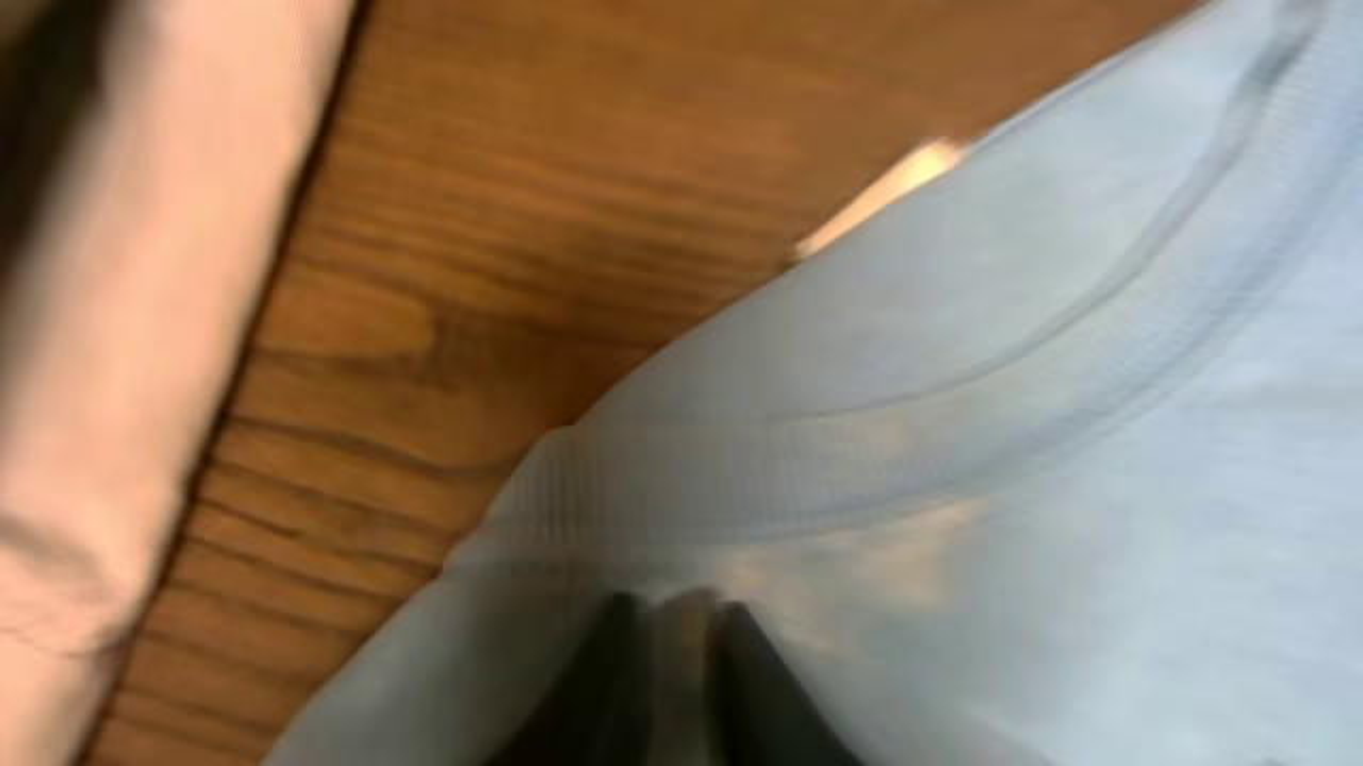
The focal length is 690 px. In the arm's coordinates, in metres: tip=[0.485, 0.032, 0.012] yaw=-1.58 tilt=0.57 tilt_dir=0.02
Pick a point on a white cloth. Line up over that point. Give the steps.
White cloth: at (143, 262)
Spot straight below the gripper: (679, 614)
Error right in the picture ≈ -0.082 m
Error up in the picture ≈ 0.051 m
Picture right, in the arm's axes = (cos(yaw), sin(yaw)) = (cos(-1.58), sin(-1.58)) = (-0.009, -1.000)
Picture up, in the arm's axes = (-sin(yaw), cos(yaw)) = (1.000, -0.009)
Move = error right * picture right + error up * picture up = -0.082 * (-0.009, -1.000) + 0.051 * (1.000, -0.009) = (0.052, 0.082) m
New position = tip + move = (0.485, 0.032) + (0.052, 0.082) = (0.537, 0.114) m
Distance to move = sqrt(0.052^2 + 0.082^2) = 0.097 m
Lined up before moving (within 0.02 m)? 0.097 >= 0.02, so no
